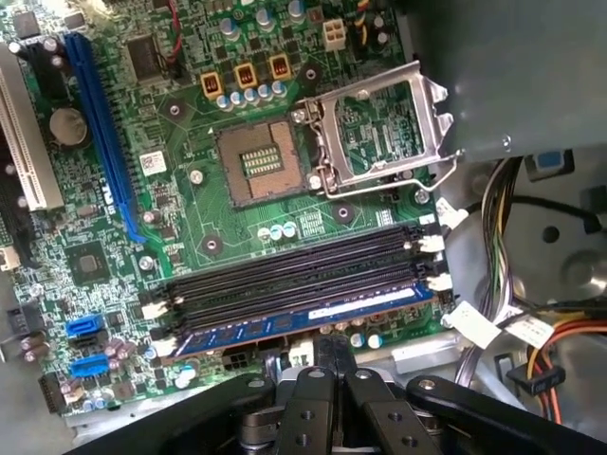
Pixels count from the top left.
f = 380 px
Input: What is the distance between the camera and pixel column 358, row 271?
Output: It's 20.4 centimetres away.
Input: How far does pixel column 483, row 66 lie from the point of view of this shot?
Output: The camera is 13.7 centimetres from pixel column 483, row 66.
Input: Depth to pixel column 232, row 199, please.
Output: The depth is 20.2 centimetres.
Input: Say how far pixel column 242, row 92 is from pixel column 483, row 66.
Output: Around 11.6 centimetres.
